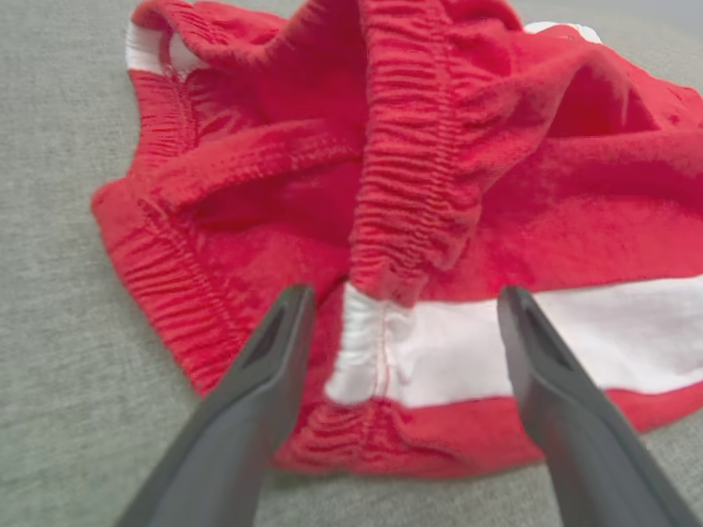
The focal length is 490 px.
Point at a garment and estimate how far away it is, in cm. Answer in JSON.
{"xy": [407, 155], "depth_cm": 9.8}
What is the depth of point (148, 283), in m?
0.116
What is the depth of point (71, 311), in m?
0.115
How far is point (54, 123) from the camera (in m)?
0.155
